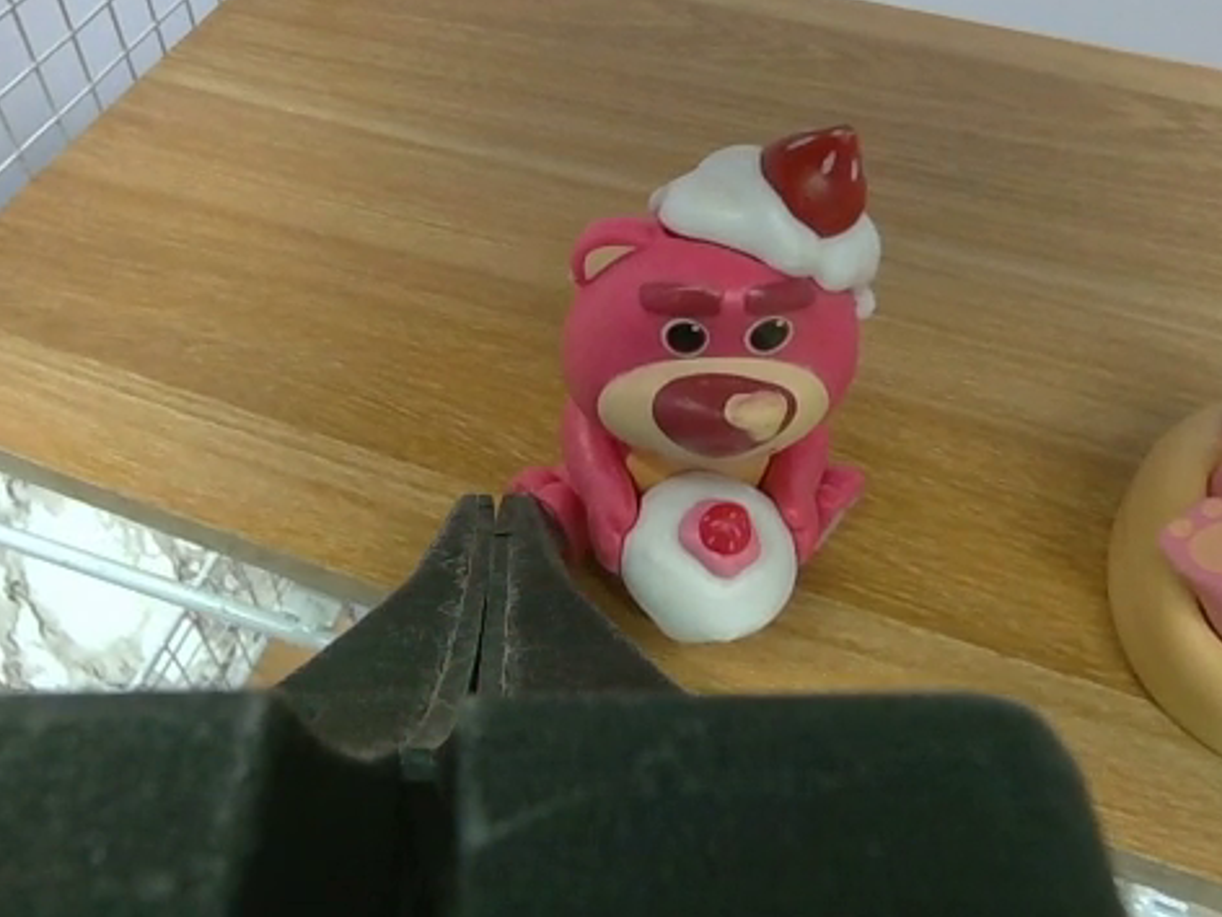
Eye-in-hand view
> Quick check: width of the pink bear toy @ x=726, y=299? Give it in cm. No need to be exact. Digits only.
3
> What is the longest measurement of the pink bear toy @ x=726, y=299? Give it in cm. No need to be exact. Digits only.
6
